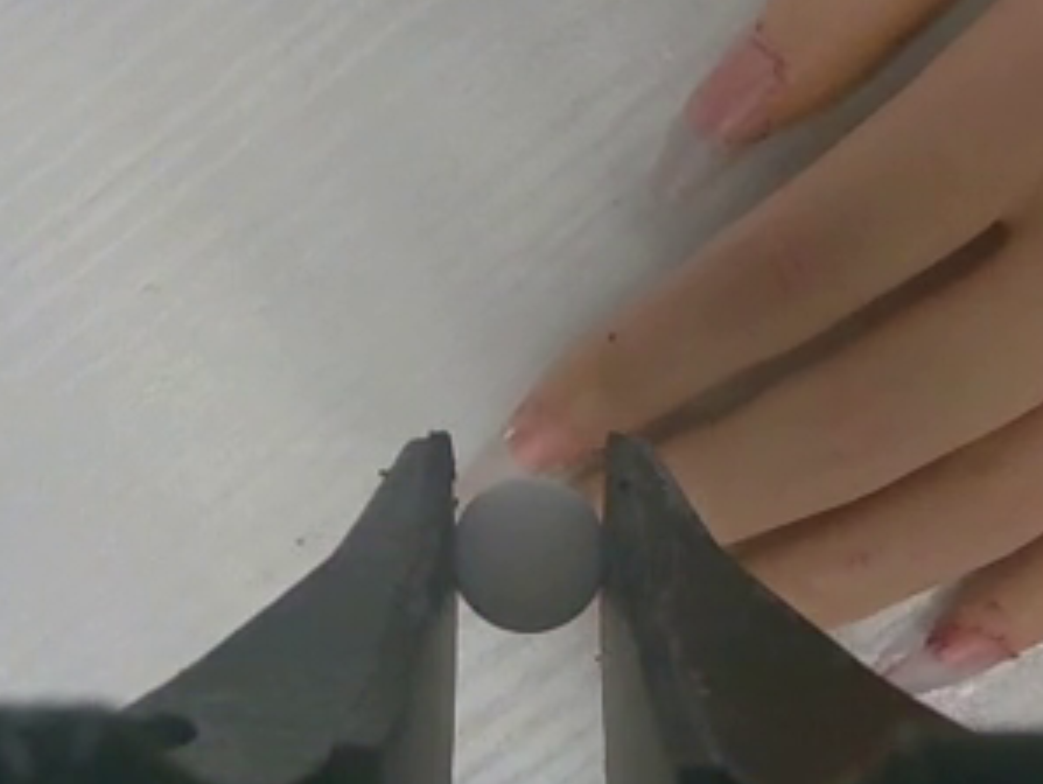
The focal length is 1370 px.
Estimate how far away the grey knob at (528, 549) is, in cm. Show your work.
Actual size ≈ 1.5 cm
Opposite edges: (528, 474), (528, 631)
Apparent size = 631 − 474 = 157 px
Distance from the camera = focal length × actual size ÷ apparent size = 1370 × 1.5 ÷ 157 = 13.1 cm
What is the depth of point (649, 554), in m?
0.11
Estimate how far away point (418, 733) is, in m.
0.07
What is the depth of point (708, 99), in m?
0.17
